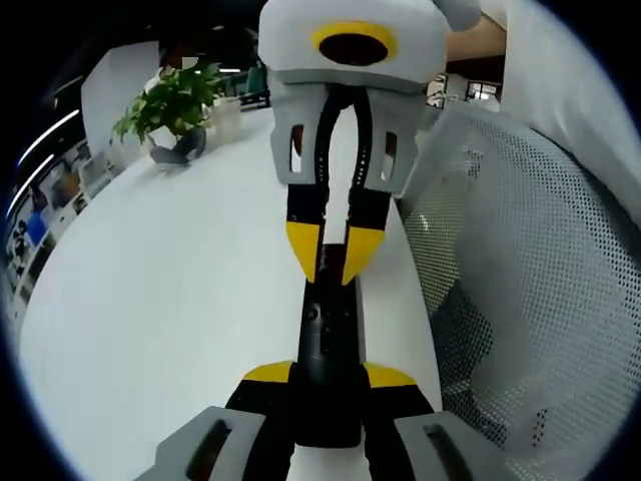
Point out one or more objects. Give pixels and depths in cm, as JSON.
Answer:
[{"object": "black remote control", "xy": [327, 350], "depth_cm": 11.4}, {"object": "white table", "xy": [170, 302], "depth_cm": 15.3}]

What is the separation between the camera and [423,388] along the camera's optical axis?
0.112 m

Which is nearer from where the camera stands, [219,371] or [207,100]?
[219,371]

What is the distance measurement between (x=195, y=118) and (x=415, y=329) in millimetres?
653

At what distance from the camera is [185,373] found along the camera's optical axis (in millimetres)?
112

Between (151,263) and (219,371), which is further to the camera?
(151,263)

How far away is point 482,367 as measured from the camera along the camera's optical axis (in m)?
0.132

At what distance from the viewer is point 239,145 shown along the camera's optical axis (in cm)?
46.6

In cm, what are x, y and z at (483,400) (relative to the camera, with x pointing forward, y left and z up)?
(11.5, -12.9, -12.1)

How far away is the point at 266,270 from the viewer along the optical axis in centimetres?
18.2

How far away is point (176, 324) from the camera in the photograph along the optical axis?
13.9 cm

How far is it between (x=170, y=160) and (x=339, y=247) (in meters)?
0.462

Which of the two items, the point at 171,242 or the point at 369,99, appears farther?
the point at 171,242

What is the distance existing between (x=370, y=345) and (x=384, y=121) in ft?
0.458

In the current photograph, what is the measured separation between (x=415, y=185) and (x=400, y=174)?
0.165 m

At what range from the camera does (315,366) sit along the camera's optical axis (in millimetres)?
107

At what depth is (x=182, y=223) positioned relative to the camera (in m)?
0.234

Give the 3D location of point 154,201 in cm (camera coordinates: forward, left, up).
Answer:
(29.1, 34.2, 11.0)
